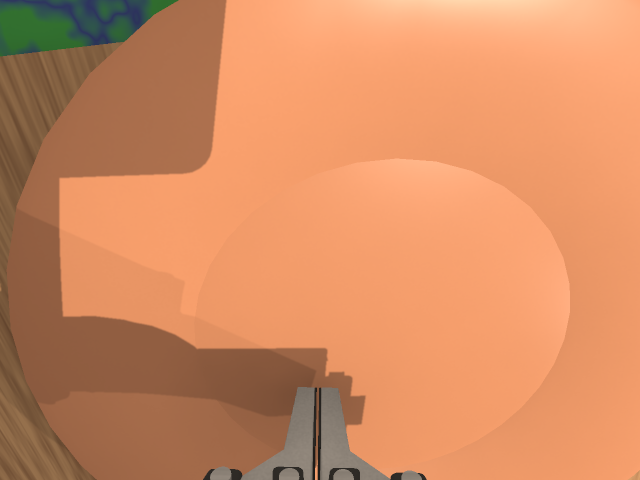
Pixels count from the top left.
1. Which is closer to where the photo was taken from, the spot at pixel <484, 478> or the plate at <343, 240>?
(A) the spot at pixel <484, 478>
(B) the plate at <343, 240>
(B)
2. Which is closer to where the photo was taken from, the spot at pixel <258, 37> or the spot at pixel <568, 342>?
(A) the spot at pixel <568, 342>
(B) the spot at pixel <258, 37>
(B)
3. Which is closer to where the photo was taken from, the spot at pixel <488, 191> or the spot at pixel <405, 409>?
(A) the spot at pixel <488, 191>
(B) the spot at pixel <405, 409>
(A)
